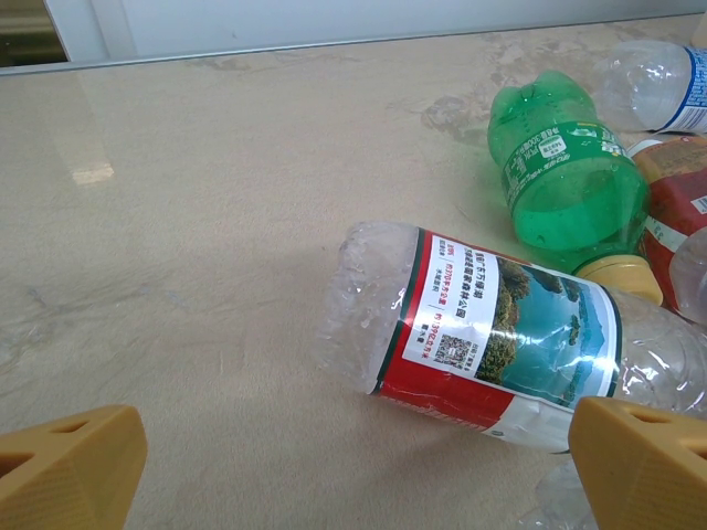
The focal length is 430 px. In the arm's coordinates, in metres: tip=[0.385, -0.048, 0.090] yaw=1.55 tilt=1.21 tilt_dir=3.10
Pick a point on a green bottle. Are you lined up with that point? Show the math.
Green bottle: at (576, 190)
Spot straight below the gripper: (339, 509)
Gap right in the picture ≈ 0.104 m
Gap up in the picture ≈ 0.120 m
Picture right, in the arm's axes = (cos(yaw), sin(yaw)) = (cos(1.55), sin(1.55)) = (0.021, 1.000)
Picture up, in the arm's axes = (-sin(yaw), cos(yaw)) = (-1.000, 0.021)
Move = gap right × picture right + gap up × picture up = 0.104 × (0.021, 1.000) + 0.120 × (-1.000, 0.021) = (-0.118, 0.107) m
Target = tip + move = (0.385, -0.048) + (-0.118, 0.107) = (0.267, 0.059) m
Distance to move = √((-0.118)² + 0.107²) = 0.159 m
Lined up (within 0.02 m)? 0.159 ≥ 0.02, so no
